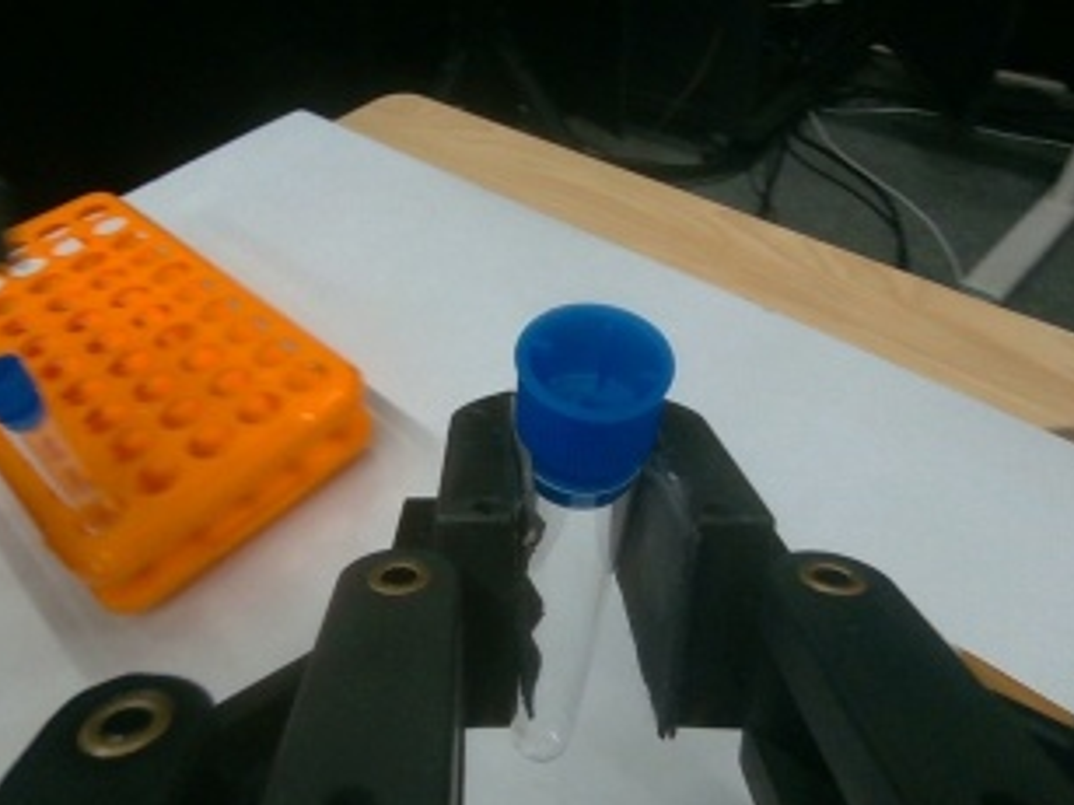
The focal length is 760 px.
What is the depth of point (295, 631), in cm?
28.1
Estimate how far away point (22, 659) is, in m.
0.28
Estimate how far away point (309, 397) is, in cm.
29.6
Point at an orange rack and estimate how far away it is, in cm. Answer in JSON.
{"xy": [204, 411], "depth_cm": 29.6}
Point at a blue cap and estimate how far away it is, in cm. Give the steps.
Location: (596, 365)
Endpoints: (594, 306), (594, 502)
Size in pixels = 502 - 306 = 196 px
Physical size ≈ 2.2 cm
Distance = focal length × physical size / size in pixels = 760 × 2.2 / 196 = 8.5 cm
